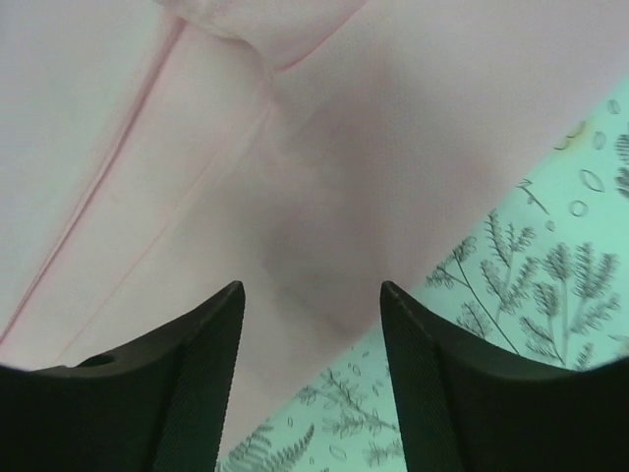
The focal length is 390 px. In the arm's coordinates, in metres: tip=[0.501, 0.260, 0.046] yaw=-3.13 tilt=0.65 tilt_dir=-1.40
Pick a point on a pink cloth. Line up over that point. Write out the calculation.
Pink cloth: pixel (305, 149)
Spot straight below the gripper: (317, 274)
Gap right in the picture ≈ -0.005 m
Gap up in the picture ≈ 0.053 m
Picture right, in the arm's axes = (cos(yaw), sin(yaw)) = (cos(-3.13), sin(-3.13)) = (-1.000, -0.012)
Picture up, in the arm's axes = (-sin(yaw), cos(yaw)) = (0.012, -1.000)
Move = gap right * picture right + gap up * picture up = -0.005 * (-1.000, -0.012) + 0.053 * (0.012, -1.000) = (0.006, -0.053) m
Target = tip + move = (0.501, 0.260) + (0.006, -0.053) = (0.507, 0.207) m
Length of the move = sqrt(0.006^2 + (-0.053)^2) = 0.053 m
Lined up before moving (within 0.02 m)? 0.053 >= 0.02, so no
